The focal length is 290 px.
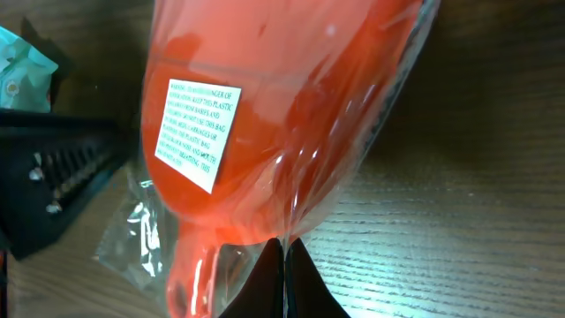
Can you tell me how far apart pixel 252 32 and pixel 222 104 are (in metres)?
0.039

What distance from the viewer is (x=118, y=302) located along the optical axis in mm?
229

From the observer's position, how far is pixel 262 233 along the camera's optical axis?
151 millimetres

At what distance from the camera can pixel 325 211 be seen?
0.156 m

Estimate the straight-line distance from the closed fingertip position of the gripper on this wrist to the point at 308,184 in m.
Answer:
0.056

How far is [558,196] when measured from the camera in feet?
0.381

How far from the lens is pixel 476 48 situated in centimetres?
12.5

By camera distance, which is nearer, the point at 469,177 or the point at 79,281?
the point at 469,177

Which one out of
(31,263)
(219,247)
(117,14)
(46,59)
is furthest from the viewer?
(31,263)

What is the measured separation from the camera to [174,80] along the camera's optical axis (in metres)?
0.161

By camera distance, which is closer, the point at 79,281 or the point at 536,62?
the point at 536,62

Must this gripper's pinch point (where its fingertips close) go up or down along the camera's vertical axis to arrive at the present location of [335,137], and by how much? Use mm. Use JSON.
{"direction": "up", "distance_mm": 45}

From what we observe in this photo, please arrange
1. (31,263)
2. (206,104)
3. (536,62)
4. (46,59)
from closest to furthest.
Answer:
(536,62), (206,104), (46,59), (31,263)

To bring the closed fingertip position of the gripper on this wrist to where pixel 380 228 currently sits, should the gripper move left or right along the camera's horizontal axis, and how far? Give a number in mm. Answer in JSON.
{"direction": "right", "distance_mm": 51}

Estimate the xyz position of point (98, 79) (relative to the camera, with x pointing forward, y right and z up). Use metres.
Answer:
(0.227, -0.145, 0.062)

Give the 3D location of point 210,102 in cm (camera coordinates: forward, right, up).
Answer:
(15.3, -3.7, 2.9)

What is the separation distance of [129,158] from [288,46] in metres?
0.150

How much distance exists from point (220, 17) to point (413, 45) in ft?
0.318

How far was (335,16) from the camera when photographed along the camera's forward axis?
132mm

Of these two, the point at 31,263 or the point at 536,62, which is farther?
the point at 31,263

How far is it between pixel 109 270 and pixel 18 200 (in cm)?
12.5

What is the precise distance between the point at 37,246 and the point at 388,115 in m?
0.185

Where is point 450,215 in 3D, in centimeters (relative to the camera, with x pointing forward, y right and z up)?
(13.2, 7.9, -2.7)

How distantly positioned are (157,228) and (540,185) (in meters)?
0.220

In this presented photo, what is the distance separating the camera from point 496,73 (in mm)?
123

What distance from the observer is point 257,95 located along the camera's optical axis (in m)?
0.143

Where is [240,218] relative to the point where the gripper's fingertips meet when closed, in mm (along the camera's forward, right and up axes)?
(62, -21, 2)
